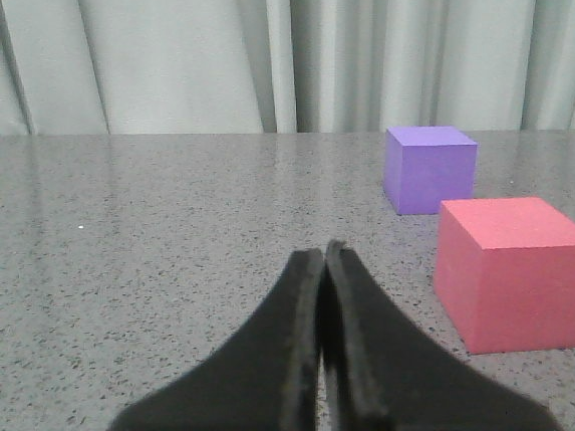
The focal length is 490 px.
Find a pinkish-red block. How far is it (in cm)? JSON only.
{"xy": [516, 277], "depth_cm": 23.5}
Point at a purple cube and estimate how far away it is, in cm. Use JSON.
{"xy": [428, 159], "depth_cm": 38.9}
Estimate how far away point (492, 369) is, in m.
0.236
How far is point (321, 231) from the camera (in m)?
0.375
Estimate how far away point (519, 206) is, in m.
0.275
